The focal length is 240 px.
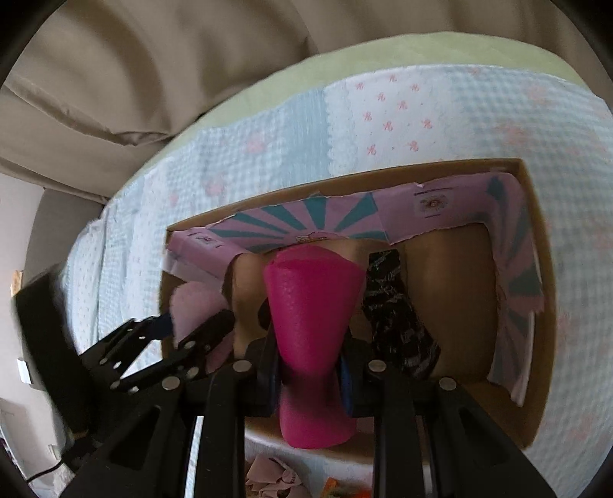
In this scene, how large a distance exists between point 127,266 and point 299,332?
0.649m

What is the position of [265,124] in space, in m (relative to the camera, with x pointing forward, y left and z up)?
(0.330, 0.067, 0.217)

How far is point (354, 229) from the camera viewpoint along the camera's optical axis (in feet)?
0.613

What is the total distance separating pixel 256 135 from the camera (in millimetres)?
335

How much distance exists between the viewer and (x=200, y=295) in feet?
0.547

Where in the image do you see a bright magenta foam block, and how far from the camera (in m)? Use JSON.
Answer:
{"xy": [314, 330], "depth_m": 0.082}

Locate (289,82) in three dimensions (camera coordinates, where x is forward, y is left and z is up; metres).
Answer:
(0.339, 0.032, 0.322)

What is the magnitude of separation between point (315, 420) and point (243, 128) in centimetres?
42.3

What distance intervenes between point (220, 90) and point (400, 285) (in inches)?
21.58

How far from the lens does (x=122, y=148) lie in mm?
520

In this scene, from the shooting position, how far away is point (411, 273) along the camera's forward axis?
7.55 inches

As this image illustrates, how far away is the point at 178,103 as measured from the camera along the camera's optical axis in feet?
1.394

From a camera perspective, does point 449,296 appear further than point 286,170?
No

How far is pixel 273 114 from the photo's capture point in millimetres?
328

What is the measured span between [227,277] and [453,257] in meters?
0.252

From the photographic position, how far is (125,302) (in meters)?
0.481

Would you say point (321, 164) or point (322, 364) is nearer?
point (322, 364)

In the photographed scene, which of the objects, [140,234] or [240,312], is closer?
[240,312]
